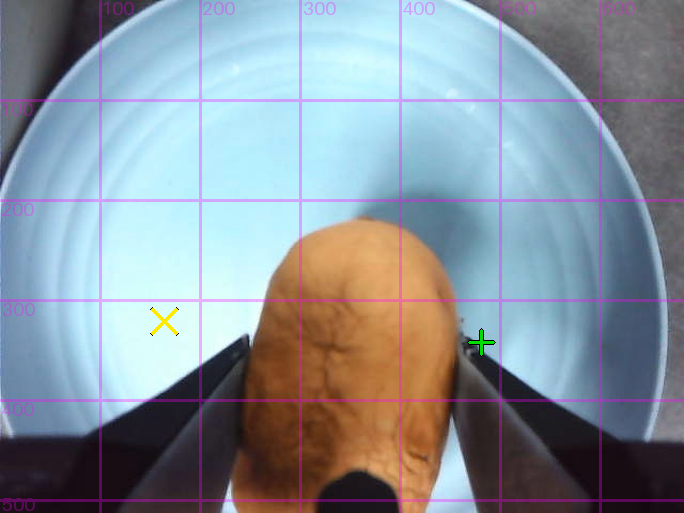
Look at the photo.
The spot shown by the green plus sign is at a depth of 0.16 m.
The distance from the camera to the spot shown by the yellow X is 0.17 m.
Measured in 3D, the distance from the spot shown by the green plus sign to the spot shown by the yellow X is 0.11 m.
